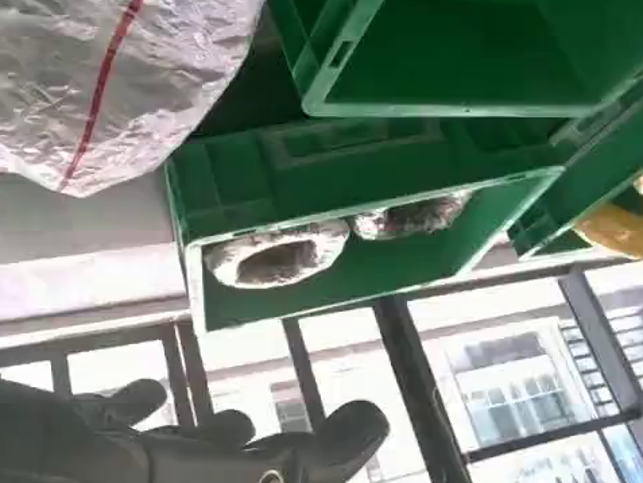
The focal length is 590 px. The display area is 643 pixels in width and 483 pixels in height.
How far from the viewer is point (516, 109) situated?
484 mm

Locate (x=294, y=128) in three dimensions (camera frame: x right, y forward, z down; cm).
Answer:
(-2.8, 58.7, -11.1)

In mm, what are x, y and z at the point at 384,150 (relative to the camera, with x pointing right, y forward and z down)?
(60, 602, -90)

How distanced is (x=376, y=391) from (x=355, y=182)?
2.658 meters

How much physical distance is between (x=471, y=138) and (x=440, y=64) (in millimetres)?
182

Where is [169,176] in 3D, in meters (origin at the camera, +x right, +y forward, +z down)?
(-0.146, 0.549, -0.063)

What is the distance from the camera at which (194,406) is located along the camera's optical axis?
2808 mm

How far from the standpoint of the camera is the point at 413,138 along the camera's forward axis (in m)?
0.617

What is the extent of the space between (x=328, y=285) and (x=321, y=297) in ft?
0.063

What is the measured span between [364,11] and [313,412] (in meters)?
2.785

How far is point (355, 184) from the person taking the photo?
57.4 centimetres

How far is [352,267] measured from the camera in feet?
2.687

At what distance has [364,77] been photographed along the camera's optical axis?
0.427 metres

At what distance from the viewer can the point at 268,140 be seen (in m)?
0.576

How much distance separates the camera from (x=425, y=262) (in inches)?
32.99

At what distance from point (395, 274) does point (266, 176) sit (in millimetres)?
328

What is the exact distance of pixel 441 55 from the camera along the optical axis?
1.548 ft

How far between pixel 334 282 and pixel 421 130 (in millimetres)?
267
